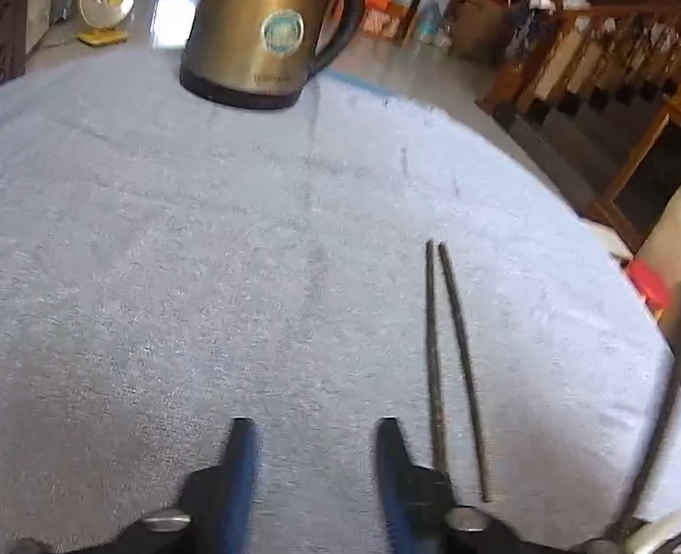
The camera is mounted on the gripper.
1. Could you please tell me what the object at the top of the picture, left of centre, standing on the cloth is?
It is a shiny, gold-coloured metal container with a dark base and a handle, like a mug or kettle.
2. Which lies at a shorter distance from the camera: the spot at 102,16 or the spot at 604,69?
the spot at 102,16
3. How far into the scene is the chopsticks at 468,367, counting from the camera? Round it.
approximately 0.3 meters
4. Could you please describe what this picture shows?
A gripper's two dark fingers reach over a table covered with a pale blue-grey cloth, with two thin dark sticks and a metallic container on it and a cluttered room behind.
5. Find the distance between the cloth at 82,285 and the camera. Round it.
approximately 0.3 meters
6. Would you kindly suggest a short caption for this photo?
Gripper's view of a cloth-covered table
